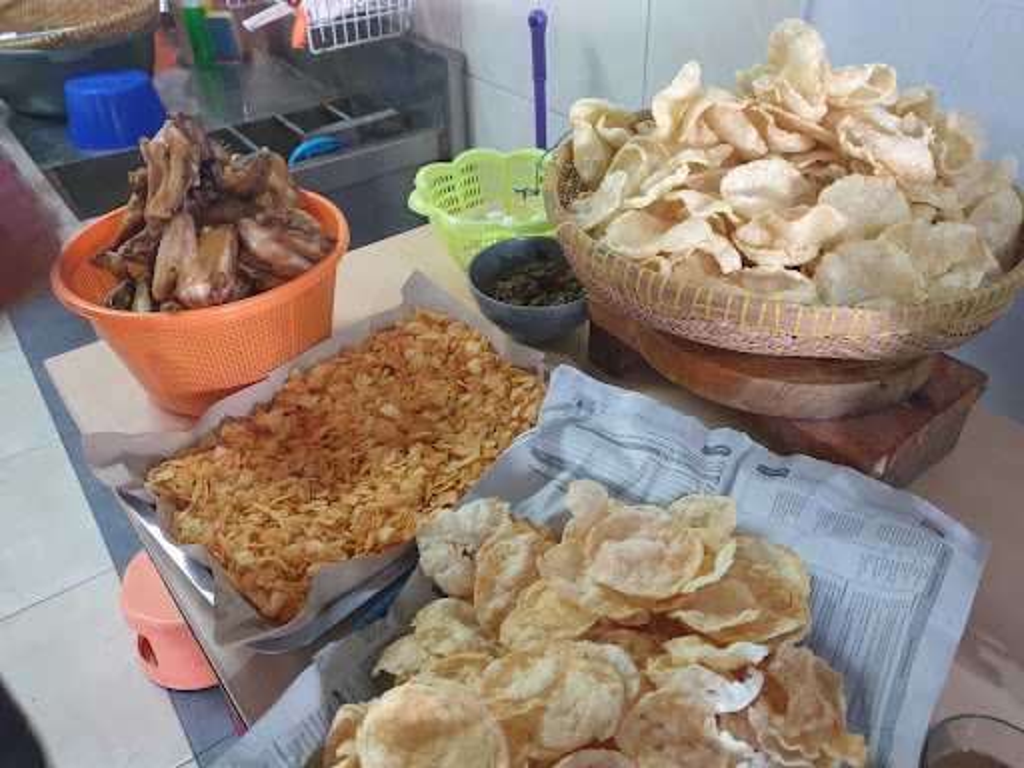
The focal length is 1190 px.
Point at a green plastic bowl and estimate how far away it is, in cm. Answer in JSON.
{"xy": [483, 199], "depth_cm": 161.3}
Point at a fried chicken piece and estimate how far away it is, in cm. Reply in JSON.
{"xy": [173, 173], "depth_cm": 118.5}
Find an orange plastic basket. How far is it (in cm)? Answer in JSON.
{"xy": [209, 333], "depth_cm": 119.2}
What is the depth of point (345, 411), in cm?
121.9
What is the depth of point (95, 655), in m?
1.74
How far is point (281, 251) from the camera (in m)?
1.22
